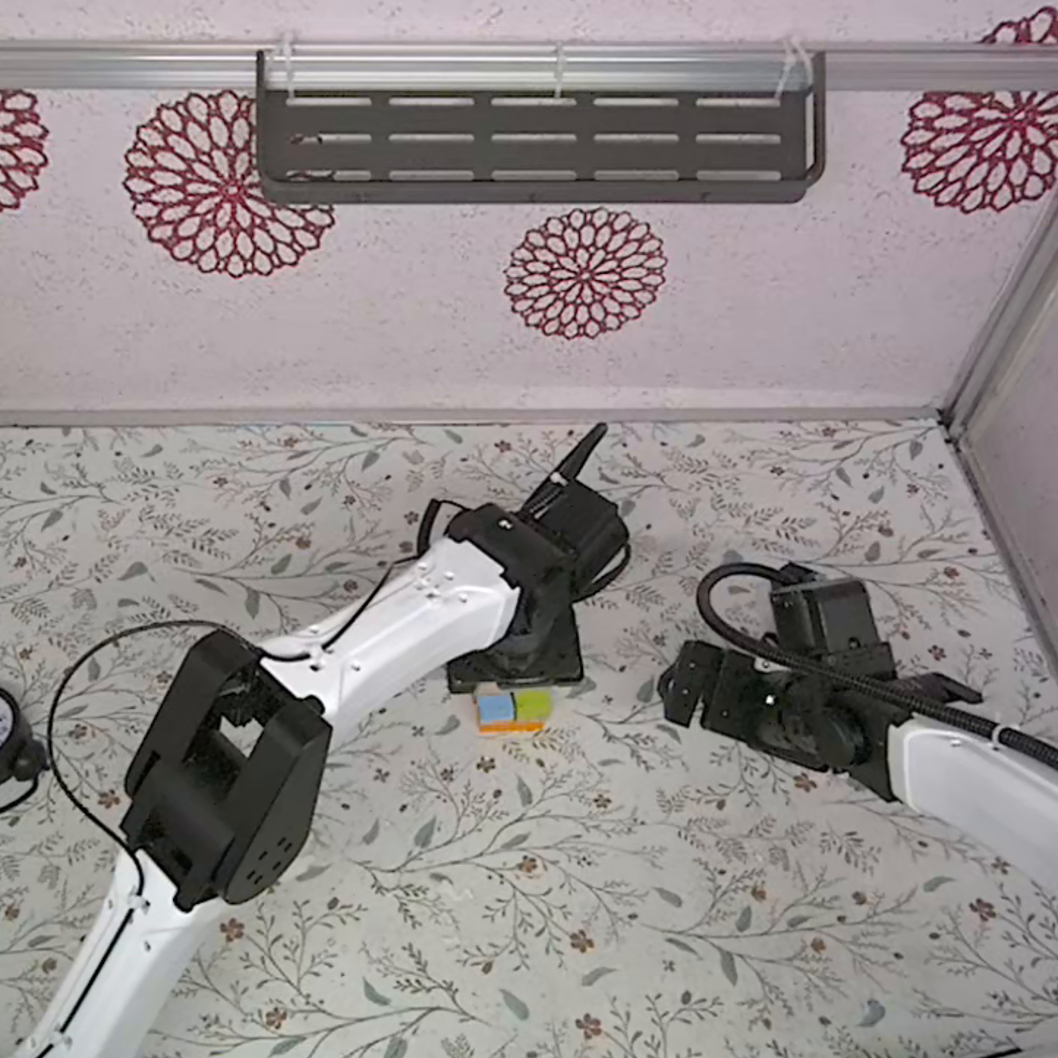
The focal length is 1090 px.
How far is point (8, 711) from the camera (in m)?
0.960
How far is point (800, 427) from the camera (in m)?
1.242
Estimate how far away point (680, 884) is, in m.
0.901
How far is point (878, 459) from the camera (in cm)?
120.4
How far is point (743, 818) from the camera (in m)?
0.940
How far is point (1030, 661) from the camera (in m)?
1.036
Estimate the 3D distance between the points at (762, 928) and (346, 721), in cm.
47.3
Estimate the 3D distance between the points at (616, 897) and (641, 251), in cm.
63.8
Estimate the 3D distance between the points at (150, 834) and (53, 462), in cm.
67.6
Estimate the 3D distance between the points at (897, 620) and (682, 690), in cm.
35.0
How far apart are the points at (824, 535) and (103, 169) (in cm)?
81.1
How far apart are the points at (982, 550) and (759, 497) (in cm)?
22.7
